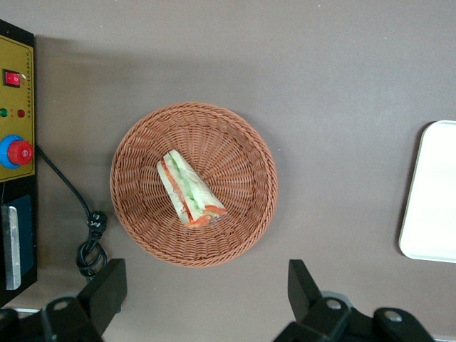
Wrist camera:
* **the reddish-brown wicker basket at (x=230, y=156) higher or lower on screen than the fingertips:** Higher.
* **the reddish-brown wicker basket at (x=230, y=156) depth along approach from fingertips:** 35.4 cm.
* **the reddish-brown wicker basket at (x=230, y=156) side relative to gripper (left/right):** Right.
